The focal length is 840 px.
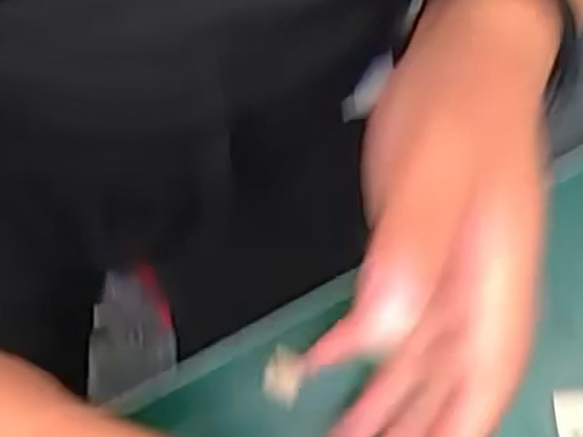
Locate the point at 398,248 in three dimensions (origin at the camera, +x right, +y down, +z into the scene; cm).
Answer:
(3.1, 0.9, 24.3)

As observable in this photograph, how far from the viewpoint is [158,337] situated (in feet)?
3.646

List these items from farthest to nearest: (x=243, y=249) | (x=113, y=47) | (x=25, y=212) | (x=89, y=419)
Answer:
(x=25, y=212), (x=243, y=249), (x=113, y=47), (x=89, y=419)

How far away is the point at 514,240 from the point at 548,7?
9.1 cm

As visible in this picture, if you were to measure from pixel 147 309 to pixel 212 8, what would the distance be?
0.795 m

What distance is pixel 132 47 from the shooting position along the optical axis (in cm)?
38.8

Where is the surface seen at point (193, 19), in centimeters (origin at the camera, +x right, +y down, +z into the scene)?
(-4.4, -8.9, 37.8)

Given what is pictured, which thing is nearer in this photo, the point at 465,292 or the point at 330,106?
the point at 465,292

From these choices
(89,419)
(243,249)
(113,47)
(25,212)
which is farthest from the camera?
(25,212)

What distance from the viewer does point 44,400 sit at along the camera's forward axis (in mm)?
260

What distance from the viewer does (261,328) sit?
1.250 ft

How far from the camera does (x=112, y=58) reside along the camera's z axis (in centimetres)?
39.5

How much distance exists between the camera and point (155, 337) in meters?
1.111

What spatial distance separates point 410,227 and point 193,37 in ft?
0.618

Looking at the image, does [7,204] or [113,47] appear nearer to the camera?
[113,47]

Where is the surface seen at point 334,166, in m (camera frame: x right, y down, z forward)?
(0.027, -0.033, 0.530)

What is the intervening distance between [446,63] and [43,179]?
337mm

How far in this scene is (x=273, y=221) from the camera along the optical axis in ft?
1.675

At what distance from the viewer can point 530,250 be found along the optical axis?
0.271 metres

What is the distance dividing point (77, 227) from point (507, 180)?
372mm

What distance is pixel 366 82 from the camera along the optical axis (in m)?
0.529

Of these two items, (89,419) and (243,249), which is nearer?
(89,419)

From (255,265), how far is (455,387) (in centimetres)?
25.1
